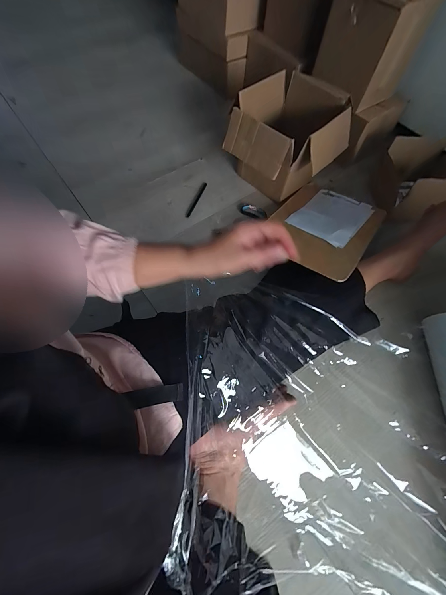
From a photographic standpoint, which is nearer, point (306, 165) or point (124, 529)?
point (124, 529)

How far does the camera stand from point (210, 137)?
2.970 feet

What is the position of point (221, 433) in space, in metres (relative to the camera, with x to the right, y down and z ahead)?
(-0.003, 0.218, 0.416)

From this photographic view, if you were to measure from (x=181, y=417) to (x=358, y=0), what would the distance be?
3.129 ft

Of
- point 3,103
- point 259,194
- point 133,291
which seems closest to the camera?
point 133,291

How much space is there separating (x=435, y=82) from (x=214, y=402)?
1.104m

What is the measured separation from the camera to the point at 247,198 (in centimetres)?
77.1

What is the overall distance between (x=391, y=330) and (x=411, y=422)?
0.590 ft

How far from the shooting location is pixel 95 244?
11.89 inches

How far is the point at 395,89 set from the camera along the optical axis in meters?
0.768

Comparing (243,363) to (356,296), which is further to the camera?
(356,296)

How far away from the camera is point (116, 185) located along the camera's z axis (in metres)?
0.844

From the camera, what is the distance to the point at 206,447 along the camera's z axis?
0.410 m

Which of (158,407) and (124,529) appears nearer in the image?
(124,529)

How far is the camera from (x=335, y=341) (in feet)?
1.627

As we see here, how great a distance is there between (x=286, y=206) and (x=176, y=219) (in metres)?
0.307

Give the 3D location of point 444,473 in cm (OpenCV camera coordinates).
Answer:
(37.4, 29.6, 43.6)

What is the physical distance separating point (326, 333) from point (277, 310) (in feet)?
0.369

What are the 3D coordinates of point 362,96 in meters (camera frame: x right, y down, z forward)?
(0.378, -0.545, 0.700)

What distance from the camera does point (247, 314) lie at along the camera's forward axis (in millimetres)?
441

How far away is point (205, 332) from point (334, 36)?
2.708 ft

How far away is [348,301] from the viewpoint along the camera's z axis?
546 millimetres

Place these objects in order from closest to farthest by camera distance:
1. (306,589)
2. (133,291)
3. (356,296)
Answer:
1. (133,291)
2. (306,589)
3. (356,296)
